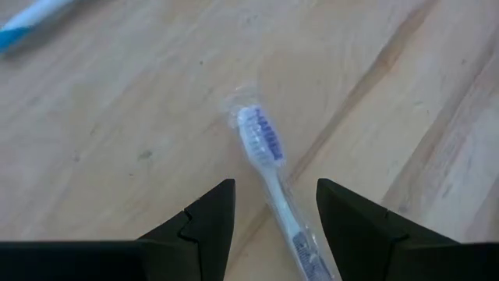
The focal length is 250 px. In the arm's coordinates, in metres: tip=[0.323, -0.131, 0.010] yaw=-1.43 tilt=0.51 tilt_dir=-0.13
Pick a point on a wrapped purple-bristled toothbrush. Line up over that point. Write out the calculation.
Wrapped purple-bristled toothbrush: pixel (268, 168)
Spot straight below the gripper: (266, 186)
Offset right in the image ~ 0.000 m
Offset up in the image ~ 0.009 m
Image right, in the arm's axes = (cos(yaw), sin(yaw)) = (cos(-1.43), sin(-1.43)) = (0.140, -0.990)
Image up, in the arm's axes = (-sin(yaw), cos(yaw)) = (0.990, 0.140)
Move = offset right * image right + offset up * image up = 0.000 * (0.140, -0.990) + 0.009 * (0.990, 0.140) = (0.009, 0.001) m
Target = tip + move = (0.323, -0.131) + (0.009, 0.001) = (0.332, -0.130) m
Length of the move = sqrt(0.009**2 + 0.001**2) = 0.009 m
Already lined up (within 0.02 m)? 0.009 < 0.02, so yes
